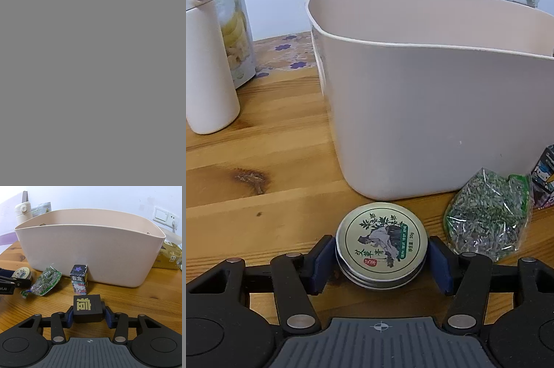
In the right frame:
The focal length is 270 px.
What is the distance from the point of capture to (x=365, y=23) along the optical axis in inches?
10.10

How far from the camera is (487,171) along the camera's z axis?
0.564ft

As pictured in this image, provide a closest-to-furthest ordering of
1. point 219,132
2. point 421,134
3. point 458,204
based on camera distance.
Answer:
1. point 421,134
2. point 458,204
3. point 219,132

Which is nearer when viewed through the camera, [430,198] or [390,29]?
[430,198]

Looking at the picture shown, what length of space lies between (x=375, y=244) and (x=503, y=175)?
113 mm

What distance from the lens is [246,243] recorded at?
0.173m

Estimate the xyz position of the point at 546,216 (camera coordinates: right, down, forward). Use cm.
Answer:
(14.1, 2.7, 18.5)

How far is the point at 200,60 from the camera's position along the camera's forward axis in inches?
7.79

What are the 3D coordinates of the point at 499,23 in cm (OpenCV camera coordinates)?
(16.4, -20.6, 27.7)

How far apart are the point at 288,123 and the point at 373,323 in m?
0.237

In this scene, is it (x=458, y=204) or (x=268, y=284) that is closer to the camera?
(x=268, y=284)

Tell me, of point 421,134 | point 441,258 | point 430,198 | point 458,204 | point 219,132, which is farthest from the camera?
point 219,132

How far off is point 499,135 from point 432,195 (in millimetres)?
70

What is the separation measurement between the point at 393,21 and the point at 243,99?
199mm

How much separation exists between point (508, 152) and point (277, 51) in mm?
403

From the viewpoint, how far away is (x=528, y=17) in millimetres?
263

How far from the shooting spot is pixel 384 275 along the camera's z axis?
0.128m

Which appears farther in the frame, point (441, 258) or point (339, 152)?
point (339, 152)

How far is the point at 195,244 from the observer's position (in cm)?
16.9

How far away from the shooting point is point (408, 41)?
28.2cm

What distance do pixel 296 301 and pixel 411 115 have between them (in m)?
0.096

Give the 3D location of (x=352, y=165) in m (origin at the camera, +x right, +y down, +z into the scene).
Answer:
(-0.011, -0.012, 0.169)

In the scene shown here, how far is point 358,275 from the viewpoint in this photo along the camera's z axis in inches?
5.08
